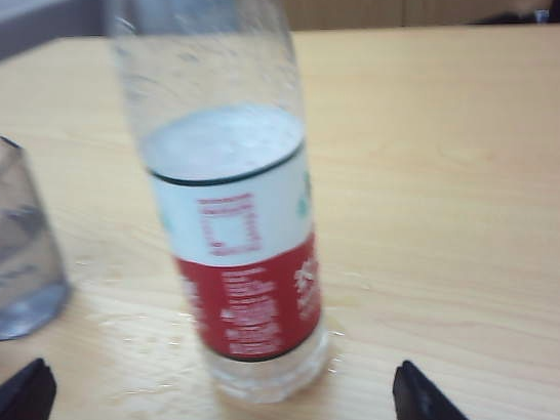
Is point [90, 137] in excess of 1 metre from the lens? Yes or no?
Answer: no
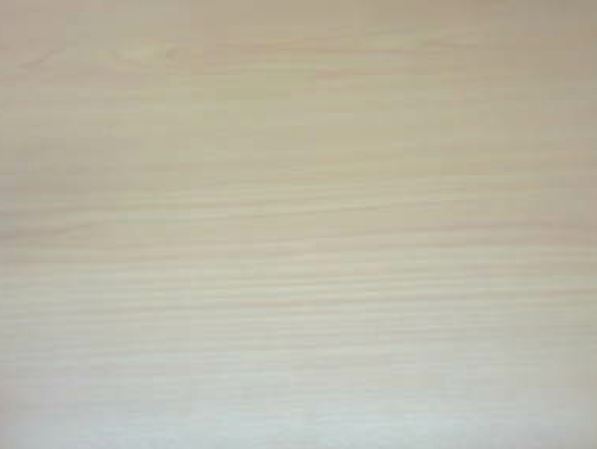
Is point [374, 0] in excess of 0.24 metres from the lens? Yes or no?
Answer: yes
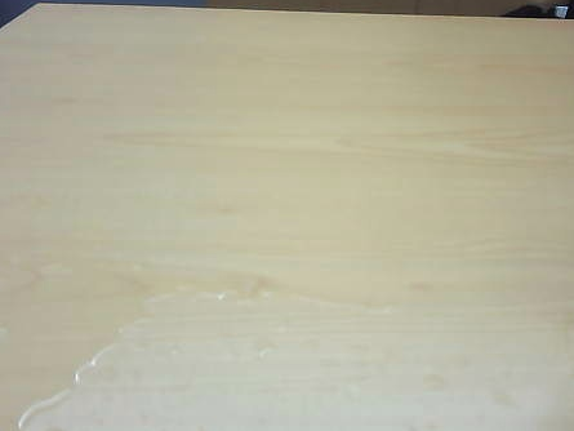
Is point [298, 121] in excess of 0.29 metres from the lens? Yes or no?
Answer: yes
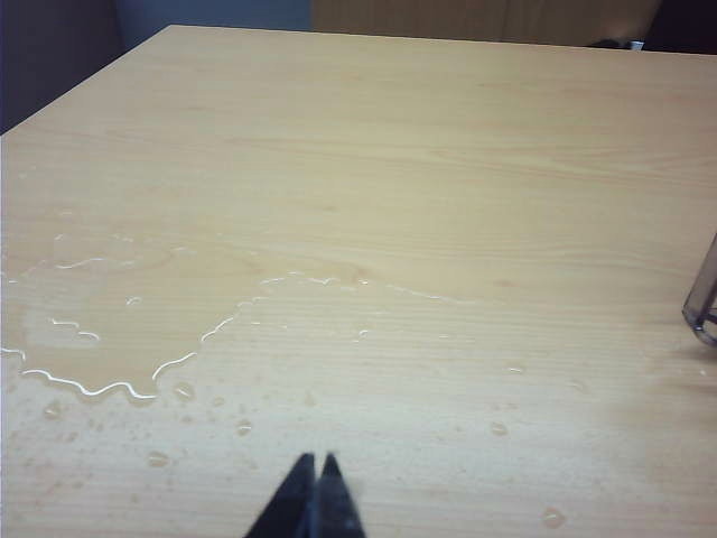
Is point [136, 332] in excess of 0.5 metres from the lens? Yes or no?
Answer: no
